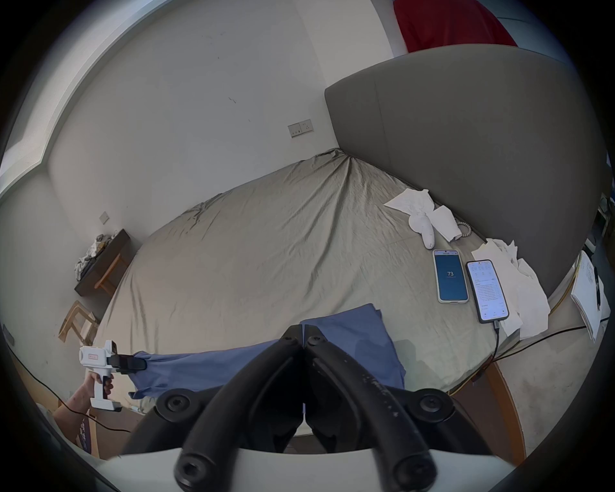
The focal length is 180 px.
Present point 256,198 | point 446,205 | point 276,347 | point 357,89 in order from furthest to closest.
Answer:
1. point 256,198
2. point 357,89
3. point 446,205
4. point 276,347

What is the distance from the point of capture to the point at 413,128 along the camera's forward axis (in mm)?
448

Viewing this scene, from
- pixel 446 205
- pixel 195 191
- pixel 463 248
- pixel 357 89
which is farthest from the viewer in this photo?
pixel 195 191

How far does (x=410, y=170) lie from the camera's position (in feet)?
1.90

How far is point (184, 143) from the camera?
1.05 metres

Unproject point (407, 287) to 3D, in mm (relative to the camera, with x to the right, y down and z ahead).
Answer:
(219, 92, 359)

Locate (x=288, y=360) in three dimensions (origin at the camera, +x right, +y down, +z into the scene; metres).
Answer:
(-0.008, 0.051, 0.071)

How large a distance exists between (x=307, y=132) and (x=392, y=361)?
4.716 ft

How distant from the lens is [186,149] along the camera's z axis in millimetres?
1084

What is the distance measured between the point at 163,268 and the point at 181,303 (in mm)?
409

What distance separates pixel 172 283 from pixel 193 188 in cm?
97.6

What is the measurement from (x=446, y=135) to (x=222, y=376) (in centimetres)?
79.9

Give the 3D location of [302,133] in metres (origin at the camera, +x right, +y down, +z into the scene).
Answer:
(-0.035, -0.849, 1.216)

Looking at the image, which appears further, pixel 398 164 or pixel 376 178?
pixel 376 178

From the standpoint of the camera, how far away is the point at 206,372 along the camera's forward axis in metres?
0.31

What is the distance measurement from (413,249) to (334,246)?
0.22 metres

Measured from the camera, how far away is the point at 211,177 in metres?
1.27

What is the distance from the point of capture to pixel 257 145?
1214 mm

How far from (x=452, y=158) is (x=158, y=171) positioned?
1.83 m

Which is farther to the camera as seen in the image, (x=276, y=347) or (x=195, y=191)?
(x=195, y=191)

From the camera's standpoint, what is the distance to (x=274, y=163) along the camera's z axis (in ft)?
4.32

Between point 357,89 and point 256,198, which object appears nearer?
point 357,89

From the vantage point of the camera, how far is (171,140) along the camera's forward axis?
100.2cm
